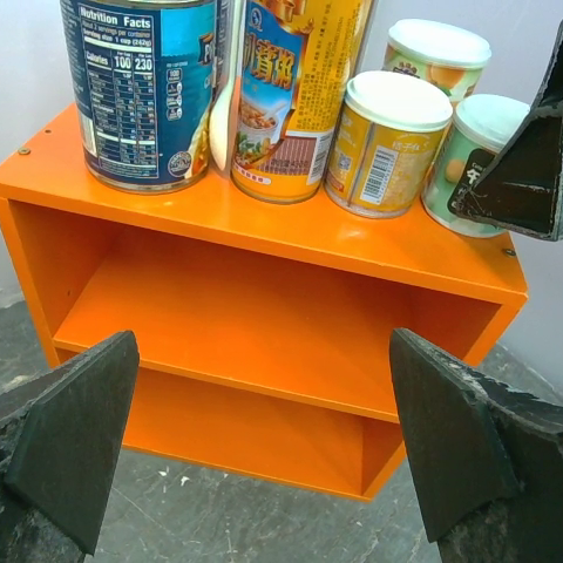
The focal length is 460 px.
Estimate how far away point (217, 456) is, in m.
0.518
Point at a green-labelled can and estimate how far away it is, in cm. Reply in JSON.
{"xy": [487, 120], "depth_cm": 27.4}
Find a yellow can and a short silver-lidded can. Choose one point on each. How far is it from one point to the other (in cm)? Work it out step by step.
Yellow can: at (395, 114), depth ≈ 25.9 cm
Short silver-lidded can: at (140, 55), depth ≈ 23.3 cm
Difference across the image ≈ 14.0 cm
Depth difference = 25.9 − 23.3 = 2.6 cm
Straight-line distance = √(difference across the image² + depth difference²) = √(14.0² + 2.6²) = 14.2 cm
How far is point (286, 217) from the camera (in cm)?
29.7
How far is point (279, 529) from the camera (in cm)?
48.3
